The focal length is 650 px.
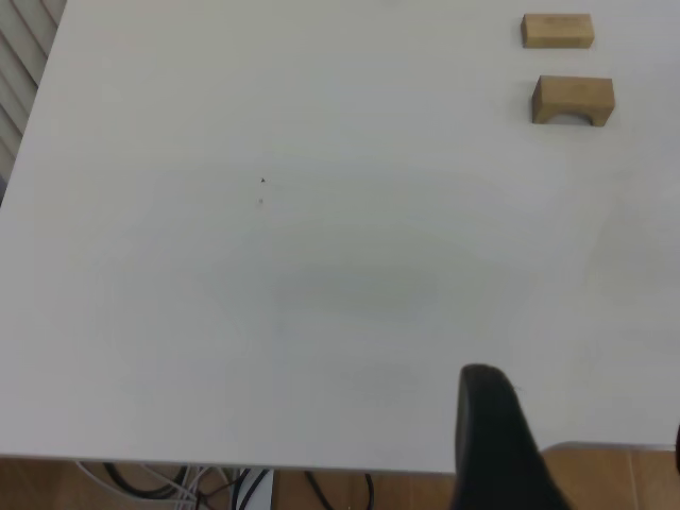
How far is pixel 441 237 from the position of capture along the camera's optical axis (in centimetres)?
53.0

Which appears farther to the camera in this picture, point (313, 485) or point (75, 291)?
point (313, 485)

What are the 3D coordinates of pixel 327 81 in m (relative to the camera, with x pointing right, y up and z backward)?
(-0.018, 0.168, -0.601)

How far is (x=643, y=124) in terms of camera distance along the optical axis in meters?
0.57

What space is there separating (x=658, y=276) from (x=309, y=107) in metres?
0.32

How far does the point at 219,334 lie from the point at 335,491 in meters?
1.06

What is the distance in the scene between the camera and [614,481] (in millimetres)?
1415

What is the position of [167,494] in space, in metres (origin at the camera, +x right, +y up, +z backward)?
(-0.402, -0.520, -1.471)

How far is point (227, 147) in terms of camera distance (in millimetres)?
572

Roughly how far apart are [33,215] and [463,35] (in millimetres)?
417

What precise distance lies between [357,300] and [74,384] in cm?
22.0

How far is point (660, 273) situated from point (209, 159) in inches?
14.99

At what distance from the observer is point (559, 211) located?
1.764 ft

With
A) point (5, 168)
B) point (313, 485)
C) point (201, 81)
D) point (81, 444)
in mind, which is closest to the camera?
point (81, 444)

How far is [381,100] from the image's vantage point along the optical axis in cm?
59.0

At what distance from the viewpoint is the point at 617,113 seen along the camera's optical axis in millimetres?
578

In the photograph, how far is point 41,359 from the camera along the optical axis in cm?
49.6

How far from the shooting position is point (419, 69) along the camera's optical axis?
604 mm

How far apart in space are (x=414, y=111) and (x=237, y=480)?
1.11 m

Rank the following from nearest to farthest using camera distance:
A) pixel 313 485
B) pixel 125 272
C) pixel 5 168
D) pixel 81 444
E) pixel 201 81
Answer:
1. pixel 81 444
2. pixel 125 272
3. pixel 201 81
4. pixel 5 168
5. pixel 313 485

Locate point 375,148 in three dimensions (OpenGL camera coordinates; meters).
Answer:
(0.025, 0.100, -0.568)

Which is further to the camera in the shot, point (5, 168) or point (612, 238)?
point (5, 168)

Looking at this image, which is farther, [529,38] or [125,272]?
[529,38]
